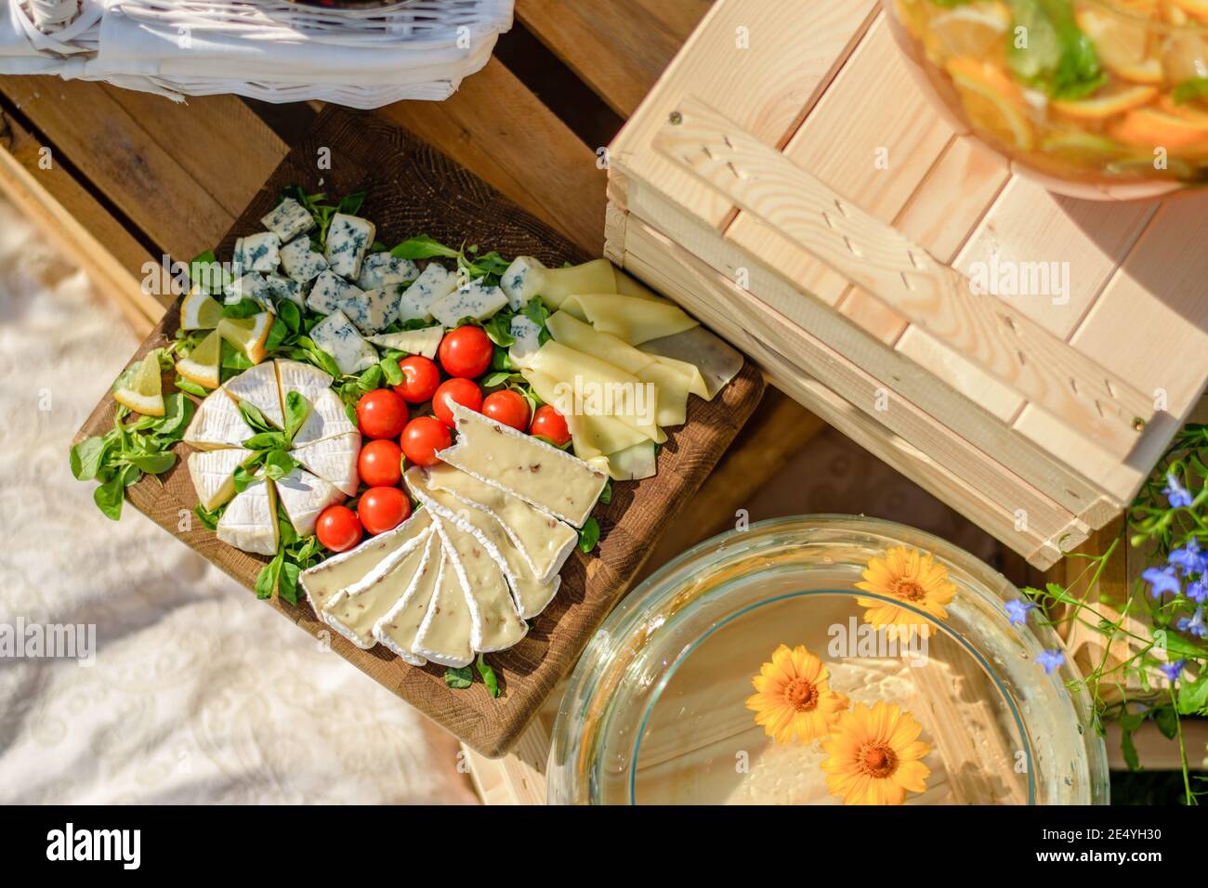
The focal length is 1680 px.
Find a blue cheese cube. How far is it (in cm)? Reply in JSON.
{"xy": [469, 304], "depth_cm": 105.3}
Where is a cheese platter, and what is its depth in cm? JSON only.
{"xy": [421, 423], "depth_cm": 105.1}
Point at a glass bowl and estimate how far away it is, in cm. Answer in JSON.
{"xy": [842, 714], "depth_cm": 99.6}
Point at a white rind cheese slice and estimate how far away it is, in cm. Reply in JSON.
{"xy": [523, 466], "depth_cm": 104.1}
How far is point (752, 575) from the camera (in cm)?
107.2
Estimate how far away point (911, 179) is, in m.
0.855
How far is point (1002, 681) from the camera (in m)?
1.057
